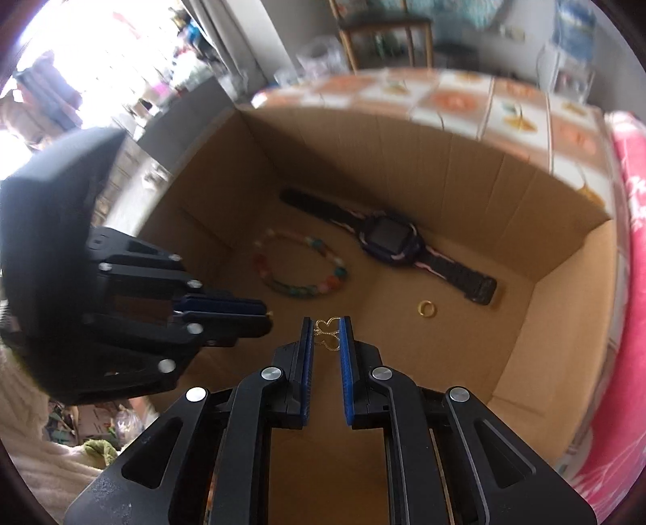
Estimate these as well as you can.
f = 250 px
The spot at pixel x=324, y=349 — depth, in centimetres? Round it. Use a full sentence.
Looking through the camera, the spot at pixel x=324, y=349 is about 19 cm away.
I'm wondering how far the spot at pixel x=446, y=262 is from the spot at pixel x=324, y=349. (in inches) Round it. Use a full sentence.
The direct distance between the spot at pixel x=324, y=349 and the spot at pixel x=446, y=262 works out to 5 in.
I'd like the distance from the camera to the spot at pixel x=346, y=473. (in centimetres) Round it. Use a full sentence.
The spot at pixel x=346, y=473 appears at a camera distance of 14 cm.
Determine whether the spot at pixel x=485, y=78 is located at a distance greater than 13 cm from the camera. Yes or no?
Yes.
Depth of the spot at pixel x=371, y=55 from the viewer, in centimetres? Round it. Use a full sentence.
From the lens, the spot at pixel x=371, y=55 is about 114 cm away.
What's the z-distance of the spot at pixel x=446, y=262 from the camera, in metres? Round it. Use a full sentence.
The estimated depth of the spot at pixel x=446, y=262 from the camera is 0.18 m.
